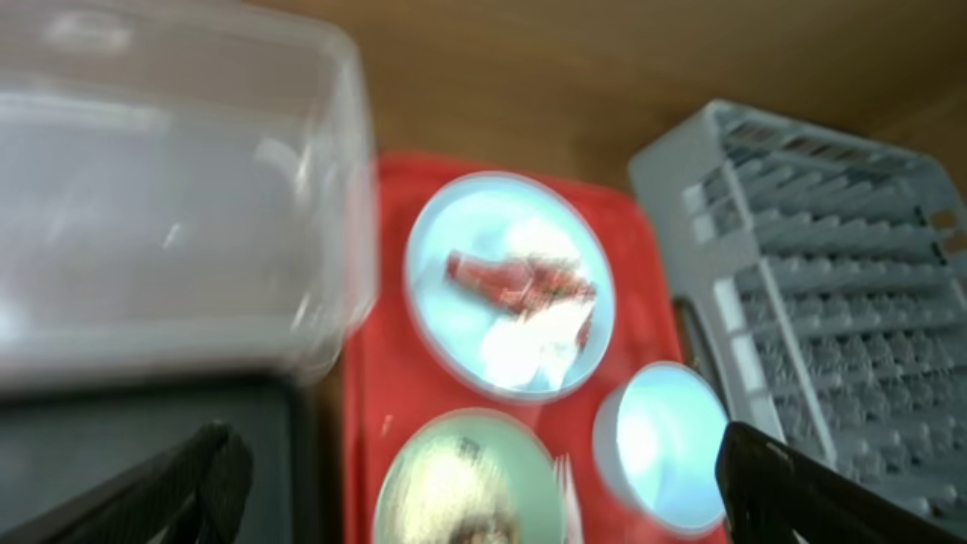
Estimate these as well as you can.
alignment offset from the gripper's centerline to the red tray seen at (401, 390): 2.2 in to the left; 5.7 in down
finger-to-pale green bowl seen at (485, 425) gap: 9.2 in
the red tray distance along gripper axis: 7.6 in
